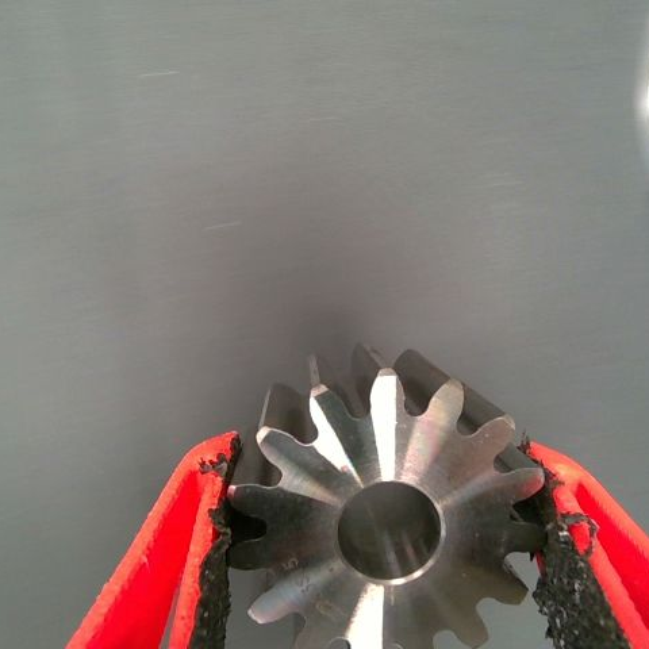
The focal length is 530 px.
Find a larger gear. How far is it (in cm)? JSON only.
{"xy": [388, 521], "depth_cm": 7.8}
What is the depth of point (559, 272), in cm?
17.8
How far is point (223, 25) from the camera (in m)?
0.152
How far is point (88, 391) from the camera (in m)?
0.166
